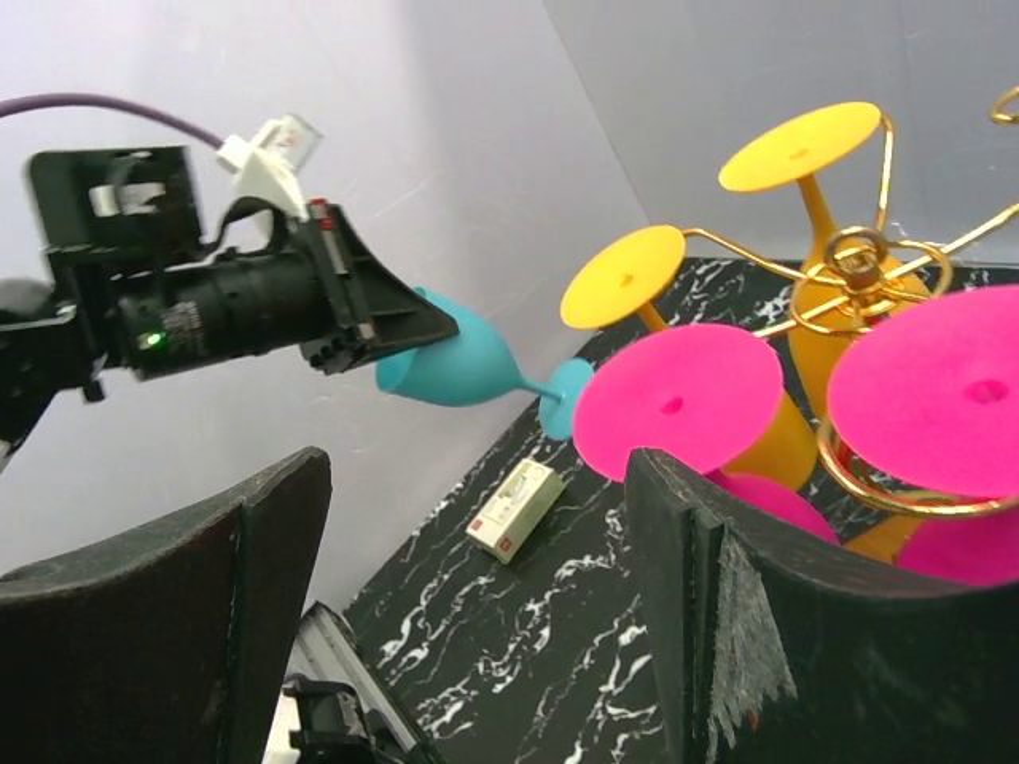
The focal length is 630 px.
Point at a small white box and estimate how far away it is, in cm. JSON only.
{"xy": [507, 518], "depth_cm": 68.8}
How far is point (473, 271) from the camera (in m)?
0.836
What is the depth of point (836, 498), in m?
0.538
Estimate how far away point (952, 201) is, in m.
0.647
